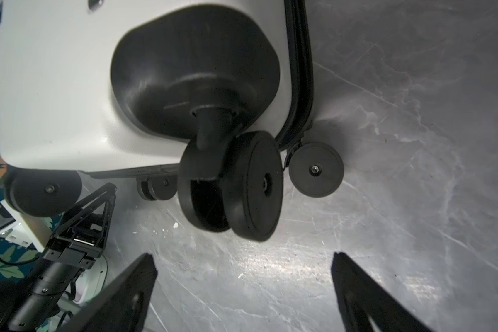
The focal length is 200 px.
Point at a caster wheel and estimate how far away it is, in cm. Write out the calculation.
Position in the image: (315, 162)
Edge pixels: (289, 169), (343, 169)
Apparent size = 343 - 289 = 54 px
Real size: about 5.6 cm
Depth = focal length * real size / apparent size = 200 * 5.6 / 54 = 20.7 cm
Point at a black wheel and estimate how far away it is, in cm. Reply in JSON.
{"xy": [190, 195], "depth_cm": 10.1}
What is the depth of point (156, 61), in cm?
9.3
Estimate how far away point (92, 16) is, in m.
0.12
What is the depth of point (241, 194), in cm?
9.1
